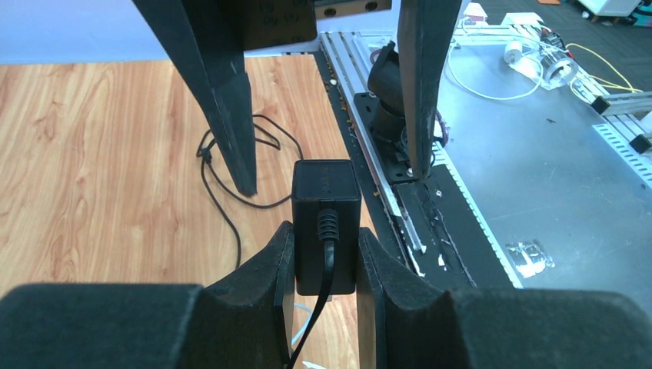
[request] From where this photo was taken, how far away is point [502, 181]?
1: 21 inches
2: 35 inches
[reply] 1
[request] Tell me the distance from the viewpoint to point [193, 171].
1: 10 inches
2: 5 inches
3: 18 inches
4: 3 inches
[reply] 3
[request] Point [558, 28] is how far from the camera?
1: 72 inches
2: 240 inches
3: 161 inches
4: 108 inches
[reply] 4
[request] I want to know how far point [301, 40] is from the camera.
1: 3 inches
2: 7 inches
[reply] 2
[request] Find the distance between point [593, 138] and the camera.
1: 24 inches
2: 11 inches
3: 5 inches
4: 53 inches
[reply] 1
